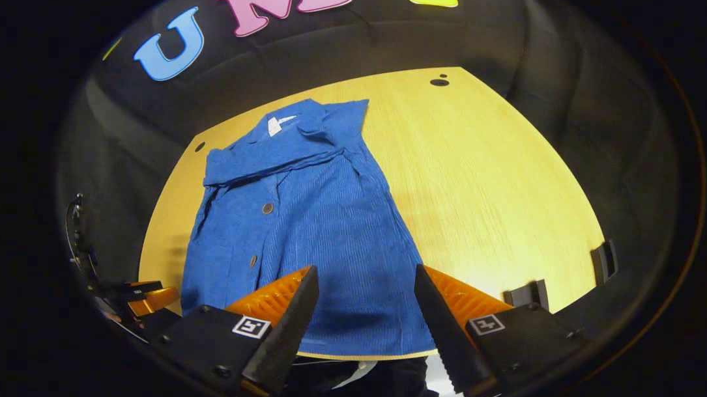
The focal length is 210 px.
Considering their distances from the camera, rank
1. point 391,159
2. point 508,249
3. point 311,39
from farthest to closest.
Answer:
1. point 311,39
2. point 391,159
3. point 508,249

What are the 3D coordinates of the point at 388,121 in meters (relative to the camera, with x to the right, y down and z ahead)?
(0.072, -0.182, 0.404)

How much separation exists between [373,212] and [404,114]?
278 millimetres

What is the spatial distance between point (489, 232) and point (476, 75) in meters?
0.70

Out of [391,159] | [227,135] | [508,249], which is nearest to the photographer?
[508,249]

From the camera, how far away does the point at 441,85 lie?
0.46 m

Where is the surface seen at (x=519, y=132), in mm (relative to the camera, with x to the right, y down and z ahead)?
(328, -147, 299)

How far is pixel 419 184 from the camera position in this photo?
11.44 inches

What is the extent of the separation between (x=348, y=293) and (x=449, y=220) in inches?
6.29

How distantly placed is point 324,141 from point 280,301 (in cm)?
33.9

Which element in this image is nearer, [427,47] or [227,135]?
[427,47]

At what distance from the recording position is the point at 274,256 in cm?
24.4

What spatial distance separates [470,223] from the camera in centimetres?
23.4

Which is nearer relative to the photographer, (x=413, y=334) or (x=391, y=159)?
(x=413, y=334)

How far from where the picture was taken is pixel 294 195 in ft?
0.98

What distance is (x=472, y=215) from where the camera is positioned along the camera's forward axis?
0.787 feet

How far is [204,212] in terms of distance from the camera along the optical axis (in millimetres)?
353

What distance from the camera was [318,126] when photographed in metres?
0.44

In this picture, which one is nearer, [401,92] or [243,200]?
[243,200]

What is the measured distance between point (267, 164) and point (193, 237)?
22.9 cm

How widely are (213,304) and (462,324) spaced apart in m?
0.34

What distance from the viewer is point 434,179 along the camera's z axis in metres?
0.29

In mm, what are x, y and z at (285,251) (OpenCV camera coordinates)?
(-91, 80, 260)
